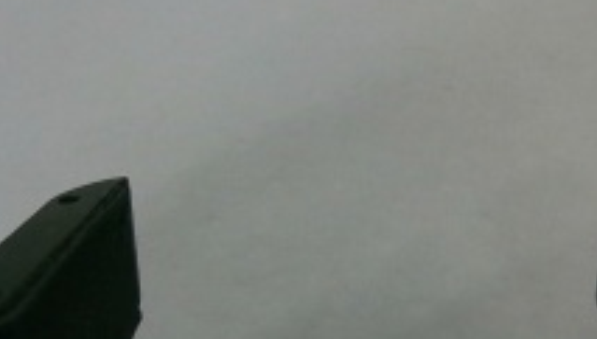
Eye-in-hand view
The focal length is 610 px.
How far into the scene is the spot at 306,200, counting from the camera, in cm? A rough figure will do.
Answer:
16 centimetres
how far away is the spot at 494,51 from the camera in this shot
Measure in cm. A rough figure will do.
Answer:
17 centimetres
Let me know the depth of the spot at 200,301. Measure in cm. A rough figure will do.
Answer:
15 centimetres
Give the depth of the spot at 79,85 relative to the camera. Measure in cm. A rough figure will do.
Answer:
18 centimetres
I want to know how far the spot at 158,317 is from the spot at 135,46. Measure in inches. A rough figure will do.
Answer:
3 inches
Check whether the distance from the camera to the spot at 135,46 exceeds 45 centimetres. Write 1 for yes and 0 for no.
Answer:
0
